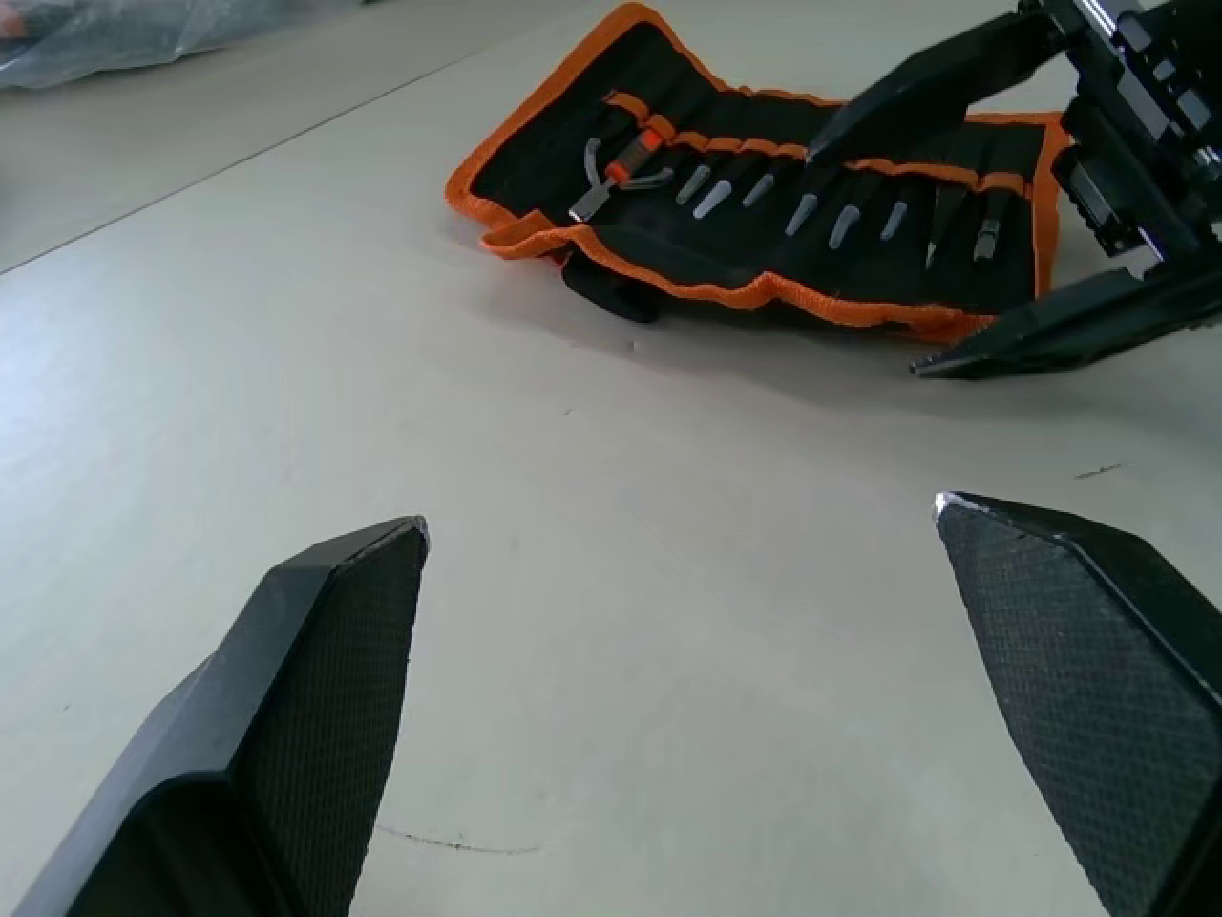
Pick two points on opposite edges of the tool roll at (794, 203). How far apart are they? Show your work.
Physical span ≈ 20.6 cm
Edge pixels: (500, 127), (1051, 270)
Apparent span = √((1051 − 500)² + (270 − 127)²) = 569 px
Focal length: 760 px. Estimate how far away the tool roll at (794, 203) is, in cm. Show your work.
Depth = focal length × physical span ÷ apparent span = 760 × 20.6 ÷ 569 = 27.5 cm
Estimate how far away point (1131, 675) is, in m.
0.065
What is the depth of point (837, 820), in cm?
13.7
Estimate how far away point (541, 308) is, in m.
0.250
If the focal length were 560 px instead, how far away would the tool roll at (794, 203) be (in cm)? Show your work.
Depth = focal length × physical span ÷ apparent span = 560 × 20.6 ÷ 569 = 20.3 cm
